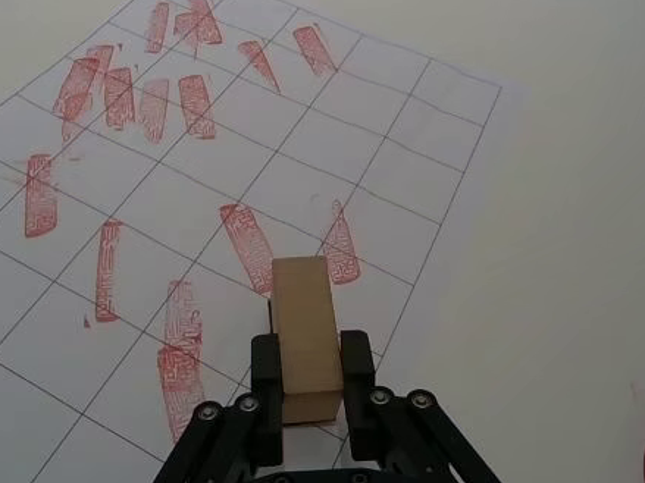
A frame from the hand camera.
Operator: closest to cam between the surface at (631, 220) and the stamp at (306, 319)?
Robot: the stamp at (306, 319)
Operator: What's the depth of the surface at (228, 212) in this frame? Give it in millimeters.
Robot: 230 mm
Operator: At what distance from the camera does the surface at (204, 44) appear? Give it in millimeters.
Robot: 270 mm
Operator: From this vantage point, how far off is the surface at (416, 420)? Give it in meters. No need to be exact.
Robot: 0.15 m
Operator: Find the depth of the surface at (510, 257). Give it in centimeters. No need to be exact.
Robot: 23 cm
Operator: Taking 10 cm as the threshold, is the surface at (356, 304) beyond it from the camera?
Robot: yes
